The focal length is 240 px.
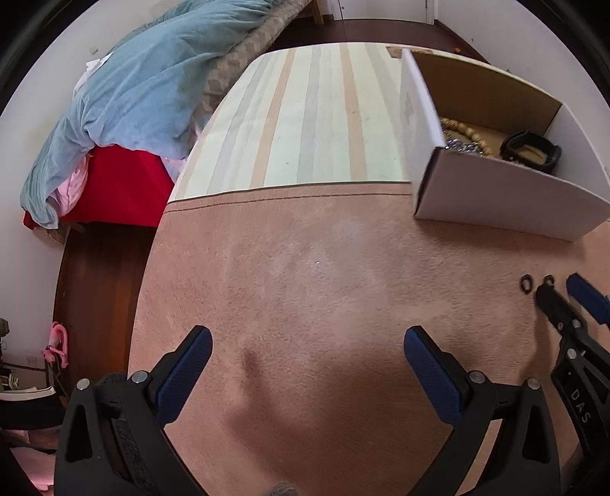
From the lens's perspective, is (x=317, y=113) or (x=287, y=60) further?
(x=287, y=60)

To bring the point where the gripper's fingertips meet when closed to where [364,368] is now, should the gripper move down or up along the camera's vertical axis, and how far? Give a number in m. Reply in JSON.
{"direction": "down", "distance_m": 0.031}

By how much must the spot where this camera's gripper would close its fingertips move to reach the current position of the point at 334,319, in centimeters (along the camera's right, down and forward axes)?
(1.8, 0.2, 0.9)

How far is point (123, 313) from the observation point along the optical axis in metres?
0.72

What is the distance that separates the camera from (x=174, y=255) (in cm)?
18.1

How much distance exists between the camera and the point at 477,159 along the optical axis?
0.08 m

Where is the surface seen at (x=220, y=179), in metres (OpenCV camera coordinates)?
(-0.079, -0.073, 0.196)

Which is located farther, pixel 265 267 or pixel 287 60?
pixel 287 60

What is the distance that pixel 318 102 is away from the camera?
205mm

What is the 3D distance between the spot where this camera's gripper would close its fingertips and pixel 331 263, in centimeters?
4.1

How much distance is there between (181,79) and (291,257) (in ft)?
0.99

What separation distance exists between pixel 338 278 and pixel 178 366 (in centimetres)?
10.5

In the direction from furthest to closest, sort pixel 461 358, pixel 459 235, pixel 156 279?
1. pixel 156 279
2. pixel 459 235
3. pixel 461 358

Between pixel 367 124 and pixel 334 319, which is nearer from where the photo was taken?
pixel 334 319

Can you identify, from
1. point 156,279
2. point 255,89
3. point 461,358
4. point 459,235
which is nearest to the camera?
point 461,358

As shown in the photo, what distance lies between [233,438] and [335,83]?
350 millimetres

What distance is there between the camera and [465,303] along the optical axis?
4.84 inches

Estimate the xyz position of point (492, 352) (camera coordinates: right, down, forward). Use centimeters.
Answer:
(12.1, 6.1, 10.8)

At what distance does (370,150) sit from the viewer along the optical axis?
0.17 meters

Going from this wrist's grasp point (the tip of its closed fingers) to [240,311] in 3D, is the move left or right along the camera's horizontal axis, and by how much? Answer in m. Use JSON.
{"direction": "left", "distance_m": 0.045}

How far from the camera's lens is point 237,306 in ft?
0.51

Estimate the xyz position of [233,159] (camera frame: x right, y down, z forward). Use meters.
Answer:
(-0.070, -0.094, 0.201)

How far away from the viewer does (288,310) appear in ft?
0.48

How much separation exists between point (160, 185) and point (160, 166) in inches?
2.00

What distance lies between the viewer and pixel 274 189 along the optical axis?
17.9 centimetres

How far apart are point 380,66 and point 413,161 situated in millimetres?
194

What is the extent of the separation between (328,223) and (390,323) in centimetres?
7.9
